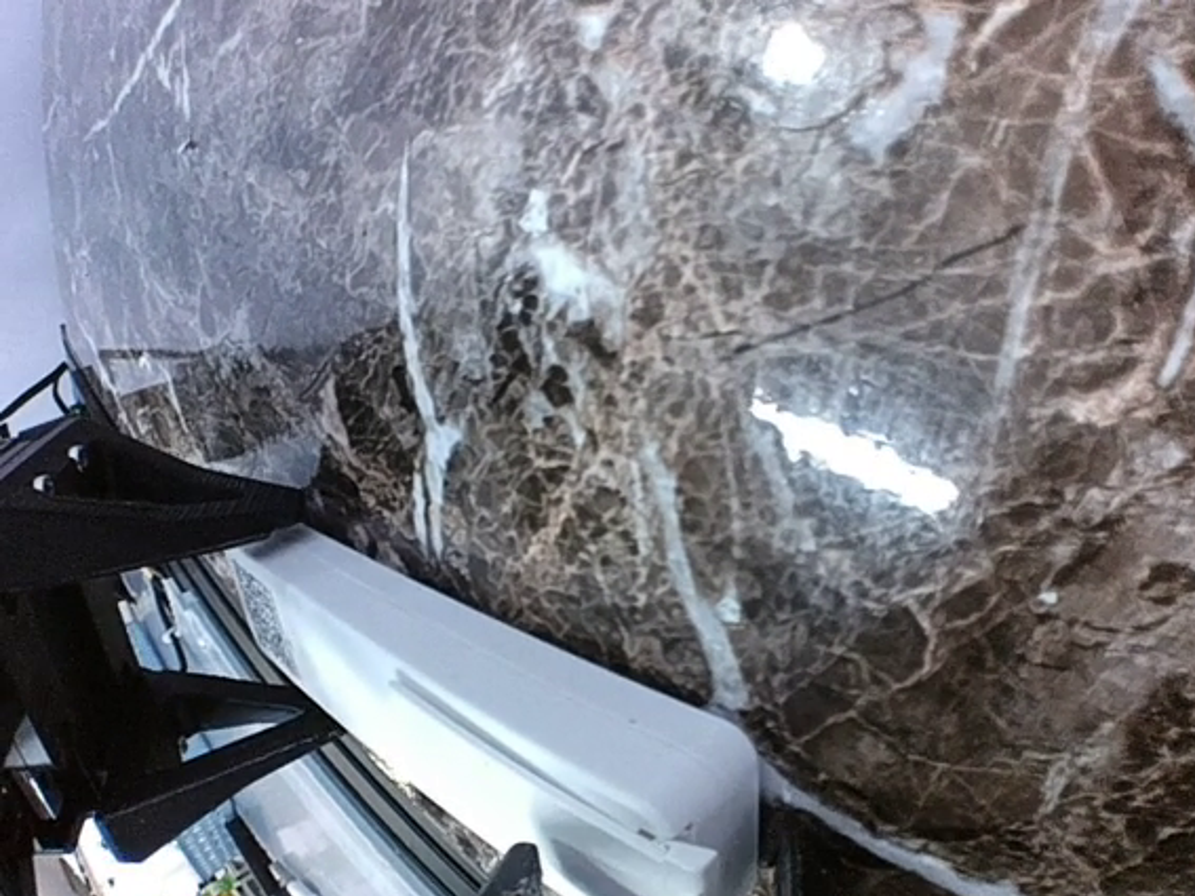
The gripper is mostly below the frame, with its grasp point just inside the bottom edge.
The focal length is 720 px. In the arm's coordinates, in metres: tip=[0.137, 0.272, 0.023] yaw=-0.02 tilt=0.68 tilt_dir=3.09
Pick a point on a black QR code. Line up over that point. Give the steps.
Black QR code: pixel (260, 606)
Spot straight below the gripper: (657, 873)
Error right in the picture: about -0.116 m
Error up in the picture: about 0.002 m
Picture right, in the arm's axes = (cos(yaw), sin(yaw)) = (cos(-0.02), sin(-0.02)) = (1.000, -0.020)
Picture up, in the arm's axes = (-sin(yaw), cos(yaw)) = (0.020, 1.000)
Move = error right * picture right + error up * picture up = -0.116 * (1.000, -0.020) + 0.002 * (0.020, 1.000) = (-0.116, 0.004) m
New position = tip + move = (0.137, 0.272) + (-0.116, 0.004) = (0.021, 0.276) m
Length of the move = sqrt((-0.116)^2 + 0.004^2) = 0.116 m
Already lined up (within 0.02 m)? 0.116 >= 0.02, so no
